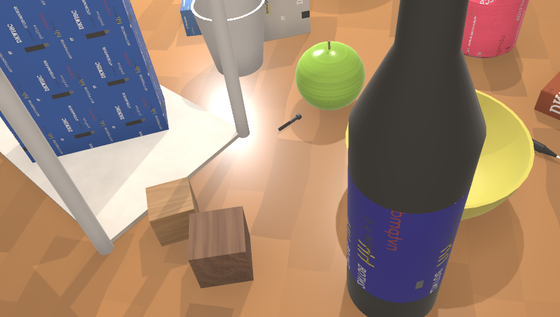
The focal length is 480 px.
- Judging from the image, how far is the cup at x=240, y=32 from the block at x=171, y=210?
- 0.247 metres.
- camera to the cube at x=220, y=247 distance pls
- 0.391 metres.
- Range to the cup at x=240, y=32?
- 0.568 metres.
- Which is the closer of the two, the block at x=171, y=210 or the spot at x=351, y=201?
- The spot at x=351, y=201.
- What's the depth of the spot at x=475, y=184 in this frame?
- 0.460 metres.
